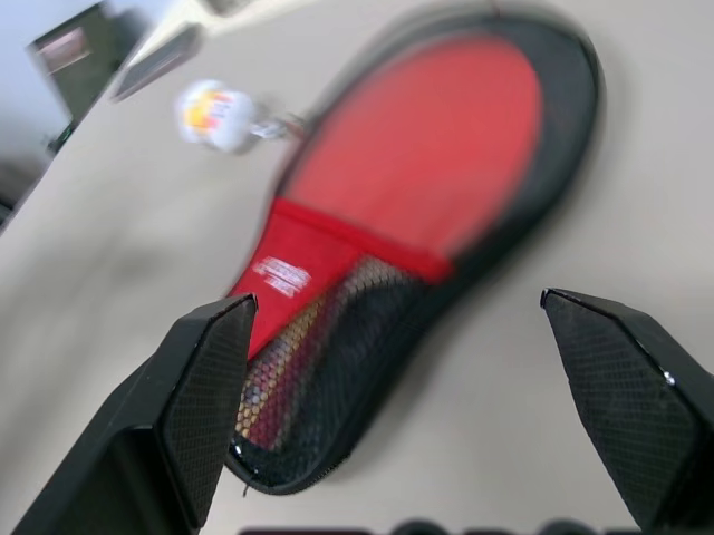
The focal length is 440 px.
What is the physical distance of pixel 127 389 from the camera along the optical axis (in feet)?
0.213

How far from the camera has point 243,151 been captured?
367 mm

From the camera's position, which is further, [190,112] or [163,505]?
[190,112]

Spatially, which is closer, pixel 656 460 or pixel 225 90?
pixel 656 460

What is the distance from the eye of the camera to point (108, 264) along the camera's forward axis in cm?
39.0

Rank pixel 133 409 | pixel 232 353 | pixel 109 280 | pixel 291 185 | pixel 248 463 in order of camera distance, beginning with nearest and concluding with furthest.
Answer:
pixel 133 409, pixel 232 353, pixel 248 463, pixel 291 185, pixel 109 280

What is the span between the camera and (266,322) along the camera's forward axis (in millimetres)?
210

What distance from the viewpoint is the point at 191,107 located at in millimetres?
338

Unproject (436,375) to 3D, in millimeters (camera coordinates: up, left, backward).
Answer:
(-45, -36, -185)

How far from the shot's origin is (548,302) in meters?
0.107

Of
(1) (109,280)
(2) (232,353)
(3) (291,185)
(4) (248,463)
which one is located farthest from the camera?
(1) (109,280)

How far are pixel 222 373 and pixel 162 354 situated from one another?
0.046 ft

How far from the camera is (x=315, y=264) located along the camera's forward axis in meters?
0.214

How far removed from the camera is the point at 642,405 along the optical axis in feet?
0.226

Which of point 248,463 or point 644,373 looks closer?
point 644,373

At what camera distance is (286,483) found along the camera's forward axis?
0.168 m

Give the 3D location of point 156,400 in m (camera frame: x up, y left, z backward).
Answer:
(-0.019, 0.027, -0.061)

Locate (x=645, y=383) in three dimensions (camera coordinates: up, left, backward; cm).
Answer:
(-1.8, -4.6, -6.8)

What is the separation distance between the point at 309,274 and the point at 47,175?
0.612 m

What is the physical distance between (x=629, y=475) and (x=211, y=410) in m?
0.071

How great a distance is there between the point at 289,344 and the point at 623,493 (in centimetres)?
14.6
